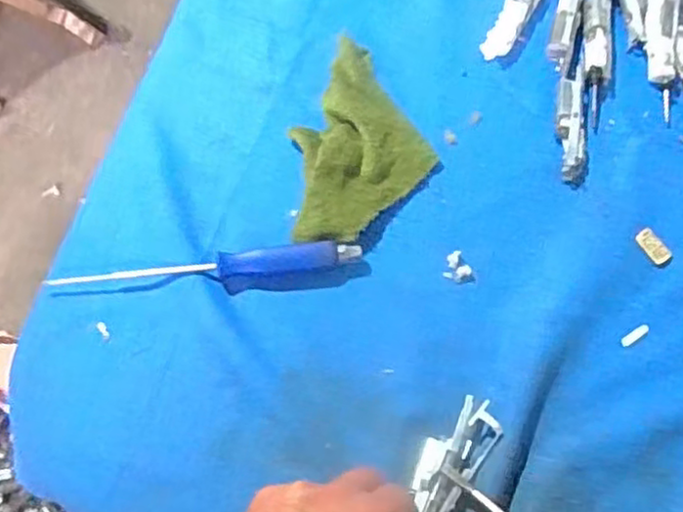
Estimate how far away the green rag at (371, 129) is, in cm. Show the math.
Opposite edges: (345, 36), (345, 243)
Physical size: about 14.0 cm
Apparent size = 243 - 36 = 207 px
Focal length: about 690 px
Depth = focal length * physical size / apparent size = 690 * 14.0 / 207 = 46.7 cm
